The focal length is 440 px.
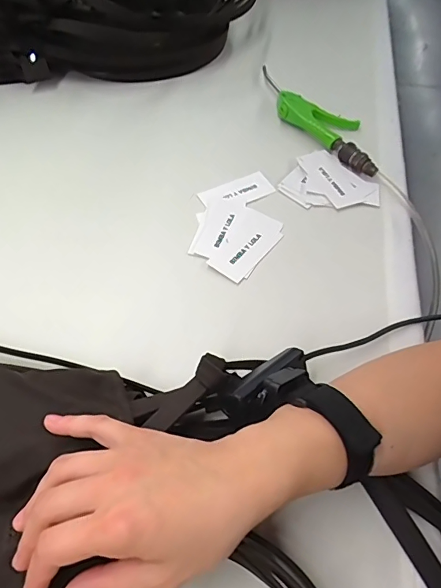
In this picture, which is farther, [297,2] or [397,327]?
[297,2]

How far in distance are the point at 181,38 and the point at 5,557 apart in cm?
66.3

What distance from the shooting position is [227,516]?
23.5 centimetres

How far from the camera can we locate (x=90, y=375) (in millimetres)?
318

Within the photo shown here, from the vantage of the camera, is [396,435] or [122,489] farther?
[396,435]

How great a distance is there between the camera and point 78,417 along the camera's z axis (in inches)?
11.26

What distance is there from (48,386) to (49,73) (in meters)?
0.518

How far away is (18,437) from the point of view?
0.937ft

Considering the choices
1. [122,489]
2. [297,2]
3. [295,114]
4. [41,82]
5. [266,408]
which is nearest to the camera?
[122,489]

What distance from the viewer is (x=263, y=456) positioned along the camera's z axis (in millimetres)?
249

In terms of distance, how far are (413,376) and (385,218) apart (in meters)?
0.246

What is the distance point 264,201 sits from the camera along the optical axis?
0.504 m

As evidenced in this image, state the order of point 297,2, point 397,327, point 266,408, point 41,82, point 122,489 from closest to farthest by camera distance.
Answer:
point 122,489
point 266,408
point 397,327
point 41,82
point 297,2

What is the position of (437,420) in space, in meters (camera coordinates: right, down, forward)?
(0.139, 0.081, 0.280)

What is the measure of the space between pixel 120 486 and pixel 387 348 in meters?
0.262

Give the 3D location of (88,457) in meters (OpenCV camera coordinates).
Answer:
(-0.078, 0.096, 0.257)

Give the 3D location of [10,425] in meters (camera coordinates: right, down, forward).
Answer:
(-0.139, 0.087, 0.289)

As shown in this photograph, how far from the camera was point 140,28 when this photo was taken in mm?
606

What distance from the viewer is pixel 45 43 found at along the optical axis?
2.031 ft

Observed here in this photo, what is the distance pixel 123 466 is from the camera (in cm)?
24.2

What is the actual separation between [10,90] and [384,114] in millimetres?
568

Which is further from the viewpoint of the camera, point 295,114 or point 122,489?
point 295,114

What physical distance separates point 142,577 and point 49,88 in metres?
0.664
